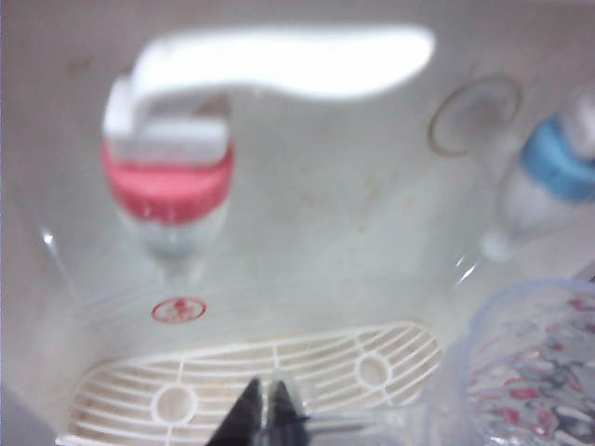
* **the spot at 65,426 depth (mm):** 215
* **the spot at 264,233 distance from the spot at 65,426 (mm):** 149
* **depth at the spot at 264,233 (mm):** 180
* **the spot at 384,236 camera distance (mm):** 202
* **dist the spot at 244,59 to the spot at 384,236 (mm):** 147
